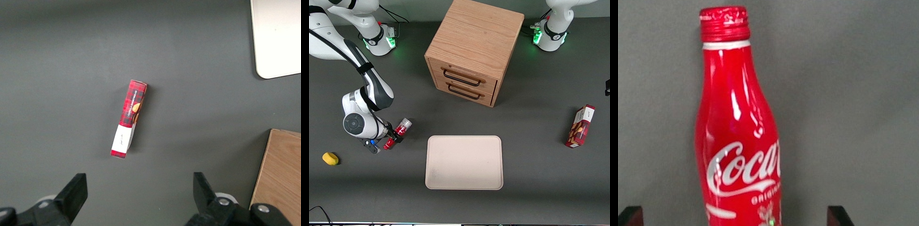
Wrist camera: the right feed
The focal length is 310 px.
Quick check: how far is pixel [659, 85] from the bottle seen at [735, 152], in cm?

7.2 centimeters.

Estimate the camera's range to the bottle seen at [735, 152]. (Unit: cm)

16.8 centimeters.

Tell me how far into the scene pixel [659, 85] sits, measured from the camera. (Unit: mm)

198 millimeters.

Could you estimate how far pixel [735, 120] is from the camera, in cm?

16.7 centimeters.

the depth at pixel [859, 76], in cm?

22.0 centimeters.

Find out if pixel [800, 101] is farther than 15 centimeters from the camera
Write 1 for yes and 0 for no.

1

